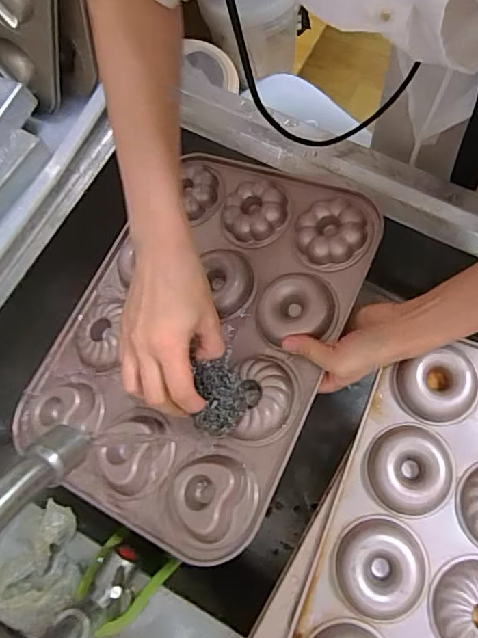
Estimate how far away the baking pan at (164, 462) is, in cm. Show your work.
Edge pixels: (274, 171), (121, 525)
Physical size ≈ 35.7 cm
Size in pixels = √((274 - 121)² + (525 - 171)²) = 386 px
Focal length ≈ 490 px
Distance from the camera = focal length × physical size / size in pixels = 490 × 35.7 / 386 = 45.3 cm
